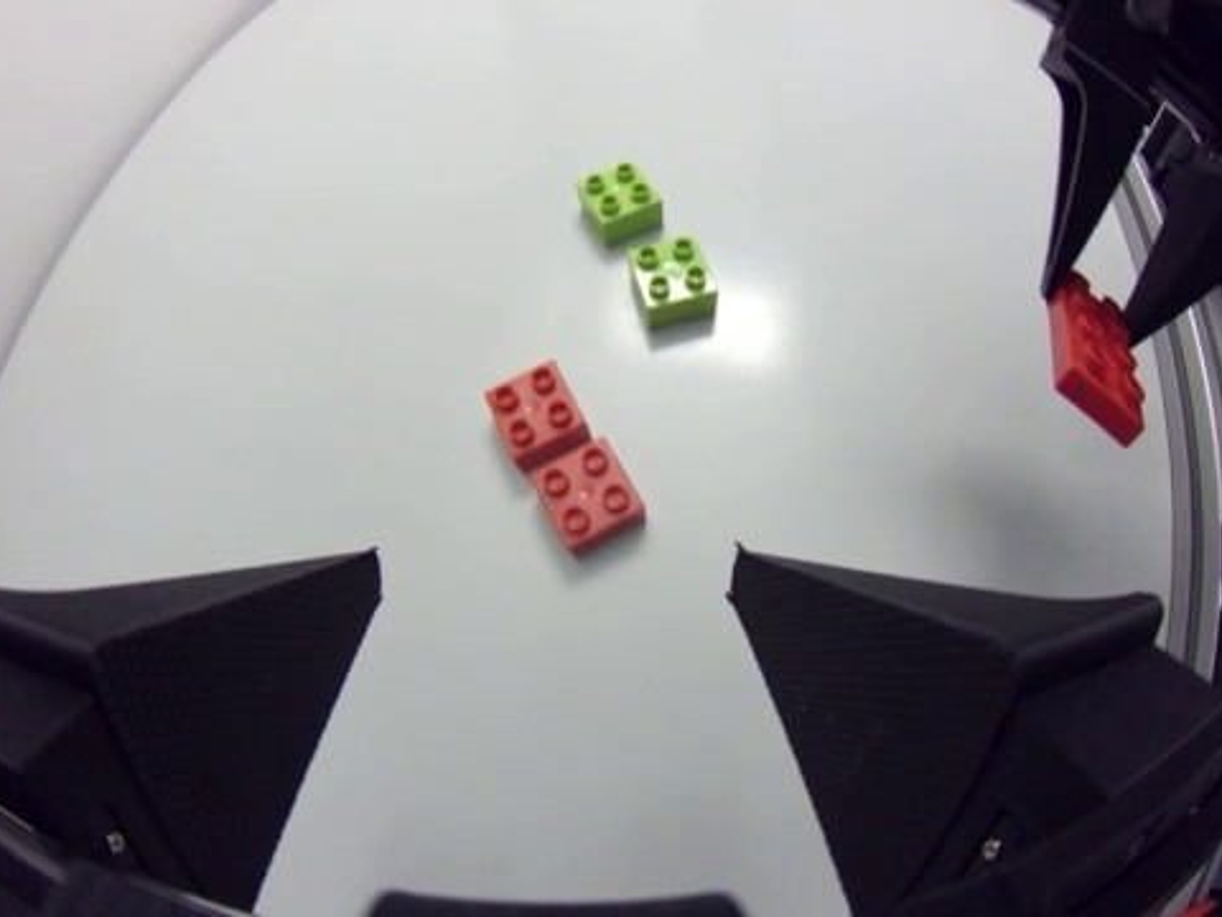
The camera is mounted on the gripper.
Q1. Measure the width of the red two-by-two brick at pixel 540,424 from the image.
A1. 30 millimeters

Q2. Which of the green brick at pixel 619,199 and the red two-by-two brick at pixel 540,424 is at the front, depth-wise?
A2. the red two-by-two brick

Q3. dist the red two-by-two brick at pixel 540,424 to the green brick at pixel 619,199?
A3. 112 millimeters

